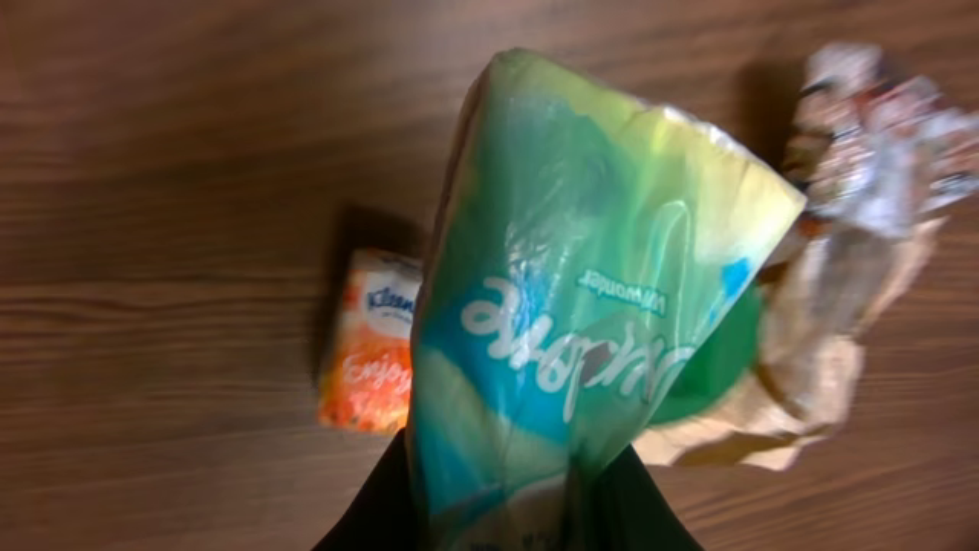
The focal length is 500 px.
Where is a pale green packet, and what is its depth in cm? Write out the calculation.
Pixel: (617, 215)
Opposite edges: (413, 483), (666, 105)
Apparent size = sqrt((666 - 413)^2 + (483 - 105)^2) = 455 px
True size: about 6.2 cm
Distance from the camera = focal length * true size / apparent size = 500 * 6.2 / 455 = 6.8 cm
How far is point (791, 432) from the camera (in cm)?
23.9
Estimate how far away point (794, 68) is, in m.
0.235
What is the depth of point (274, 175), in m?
0.205
